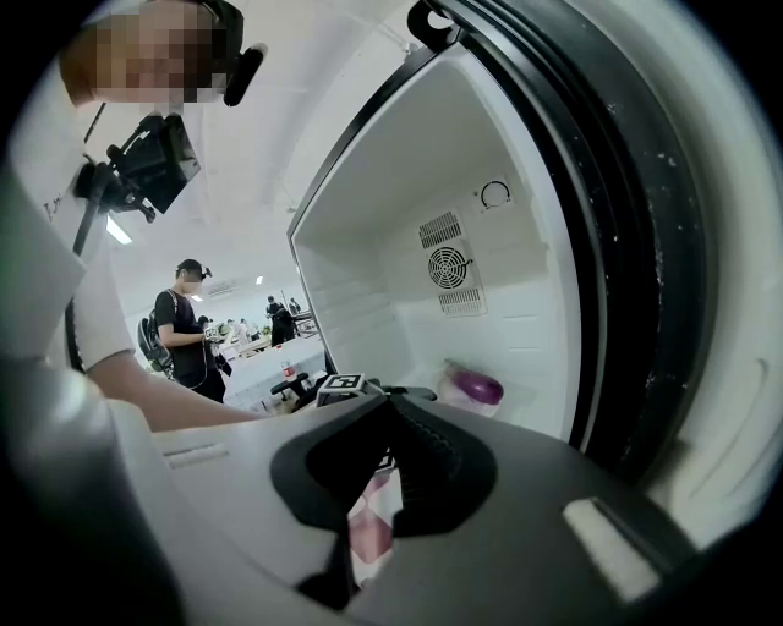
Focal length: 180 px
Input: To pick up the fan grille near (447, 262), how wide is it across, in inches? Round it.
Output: approx. 3 inches
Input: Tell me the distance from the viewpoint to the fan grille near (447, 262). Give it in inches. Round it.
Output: approx. 14 inches
